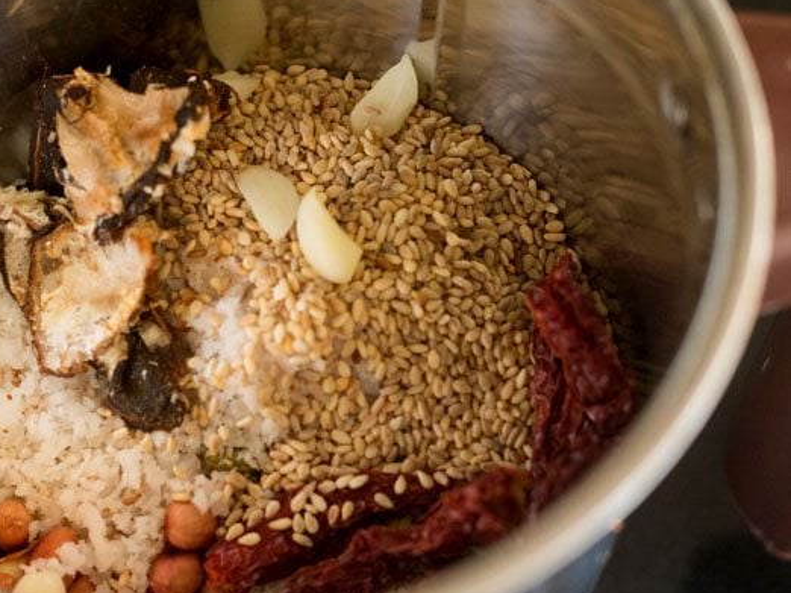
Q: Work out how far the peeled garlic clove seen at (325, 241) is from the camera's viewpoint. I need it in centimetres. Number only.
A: 32.2
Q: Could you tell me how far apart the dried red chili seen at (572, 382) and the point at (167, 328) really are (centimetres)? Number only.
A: 7.7
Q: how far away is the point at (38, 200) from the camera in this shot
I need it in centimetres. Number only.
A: 33.0
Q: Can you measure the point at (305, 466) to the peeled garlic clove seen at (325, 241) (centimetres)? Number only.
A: 4.1
